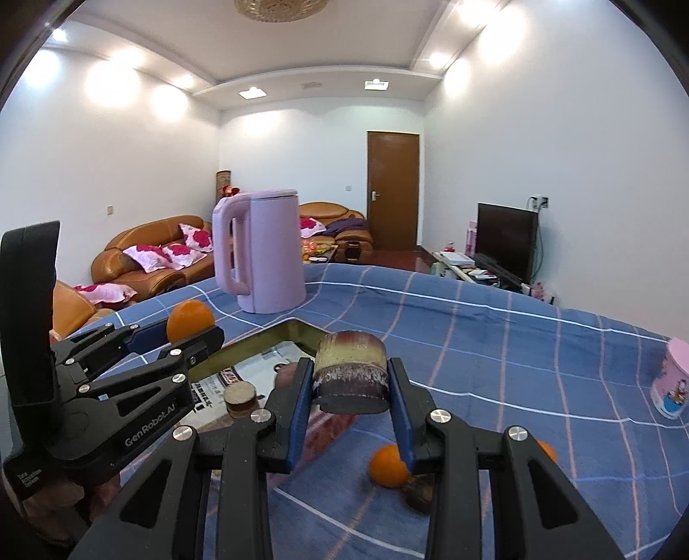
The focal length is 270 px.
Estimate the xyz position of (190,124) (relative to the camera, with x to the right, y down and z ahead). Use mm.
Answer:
(-2381, -2614, 2851)

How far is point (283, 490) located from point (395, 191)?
446.3 cm

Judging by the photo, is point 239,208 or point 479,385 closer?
point 479,385

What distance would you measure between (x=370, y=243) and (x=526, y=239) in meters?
2.226

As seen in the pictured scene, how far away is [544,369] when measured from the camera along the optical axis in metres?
0.282

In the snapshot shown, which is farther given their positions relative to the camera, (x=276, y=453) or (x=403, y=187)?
(x=403, y=187)

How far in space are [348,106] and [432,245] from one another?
106.86 inches

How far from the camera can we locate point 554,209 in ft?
3.796

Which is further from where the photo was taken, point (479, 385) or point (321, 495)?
point (479, 385)

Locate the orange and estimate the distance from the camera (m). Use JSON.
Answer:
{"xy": [190, 319], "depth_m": 0.157}

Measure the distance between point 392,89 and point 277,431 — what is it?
458.3cm

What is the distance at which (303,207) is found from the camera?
386.3 cm

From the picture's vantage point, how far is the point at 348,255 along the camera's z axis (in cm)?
328.8

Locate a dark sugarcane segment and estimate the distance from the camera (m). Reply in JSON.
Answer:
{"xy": [351, 373], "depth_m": 0.098}

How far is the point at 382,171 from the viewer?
398.7 centimetres

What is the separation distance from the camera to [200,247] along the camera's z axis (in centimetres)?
266.1

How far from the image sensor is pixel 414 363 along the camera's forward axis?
32.4cm

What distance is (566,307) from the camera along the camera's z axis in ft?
3.609

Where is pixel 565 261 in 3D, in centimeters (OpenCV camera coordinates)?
(123.0, -19.9, 110.6)
